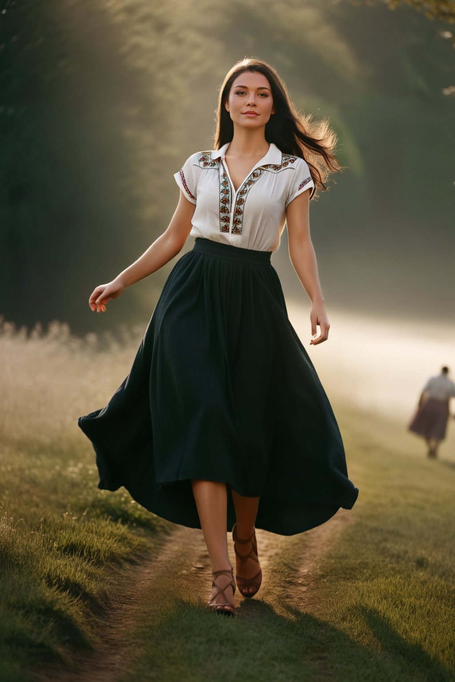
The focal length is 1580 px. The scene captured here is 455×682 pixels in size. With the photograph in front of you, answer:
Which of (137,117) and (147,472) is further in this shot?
(137,117)

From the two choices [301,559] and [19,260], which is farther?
[19,260]

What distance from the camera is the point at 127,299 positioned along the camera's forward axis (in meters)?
23.2

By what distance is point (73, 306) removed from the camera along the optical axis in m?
20.9

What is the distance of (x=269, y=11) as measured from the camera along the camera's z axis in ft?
76.3

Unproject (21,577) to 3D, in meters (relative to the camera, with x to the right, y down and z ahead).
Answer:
(-0.74, 0.85, 5.66)

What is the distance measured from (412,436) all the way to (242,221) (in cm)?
2120

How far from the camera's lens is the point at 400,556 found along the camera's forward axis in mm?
8672

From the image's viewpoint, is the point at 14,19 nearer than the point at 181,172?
No

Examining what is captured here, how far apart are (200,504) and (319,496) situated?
626 mm

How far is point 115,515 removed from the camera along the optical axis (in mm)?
9117

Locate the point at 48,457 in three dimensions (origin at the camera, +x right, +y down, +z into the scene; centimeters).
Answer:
(-134, 87, 1178)

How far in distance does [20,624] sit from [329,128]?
2990mm

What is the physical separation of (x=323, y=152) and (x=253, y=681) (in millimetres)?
2827

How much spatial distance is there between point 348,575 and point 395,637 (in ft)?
5.83

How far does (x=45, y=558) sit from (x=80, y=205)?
1427 cm

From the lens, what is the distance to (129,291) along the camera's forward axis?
927 inches

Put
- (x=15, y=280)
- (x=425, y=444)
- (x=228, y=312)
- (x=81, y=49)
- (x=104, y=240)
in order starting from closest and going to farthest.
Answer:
(x=228, y=312) < (x=81, y=49) < (x=15, y=280) < (x=104, y=240) < (x=425, y=444)

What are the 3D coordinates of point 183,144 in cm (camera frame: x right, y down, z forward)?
(-65, -292, 2334)

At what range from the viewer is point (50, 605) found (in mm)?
5383

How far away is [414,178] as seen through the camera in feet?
143

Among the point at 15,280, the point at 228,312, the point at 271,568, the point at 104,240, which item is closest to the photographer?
the point at 228,312

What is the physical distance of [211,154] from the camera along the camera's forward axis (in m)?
6.42
